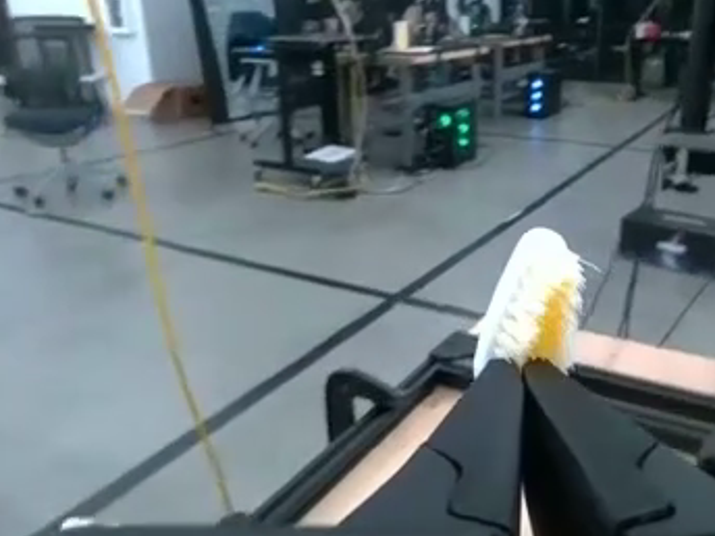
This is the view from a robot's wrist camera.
- the point at (666, 323) depth value: 2.51 meters
- sensor-to-point at (323, 281) distance: 3.05 meters
- range to the point at (279, 451): 1.95 meters
- relative depth the point at (221, 30) wrt the point at (190, 449): 3.78 meters
